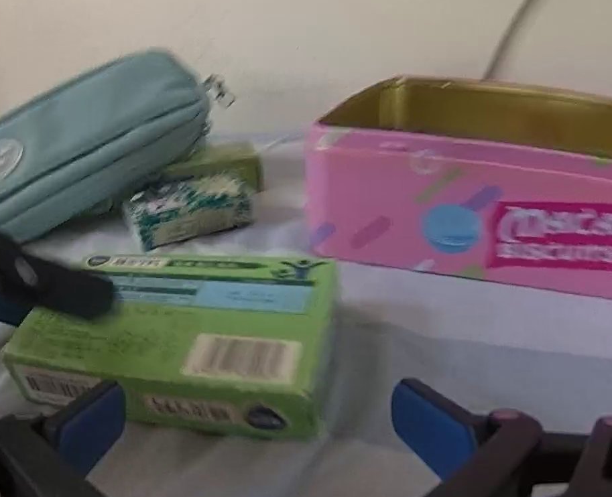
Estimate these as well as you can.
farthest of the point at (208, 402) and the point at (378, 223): the point at (378, 223)
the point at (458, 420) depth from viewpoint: 10 cm
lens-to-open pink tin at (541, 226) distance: 22 cm
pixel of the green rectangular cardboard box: (179, 340)
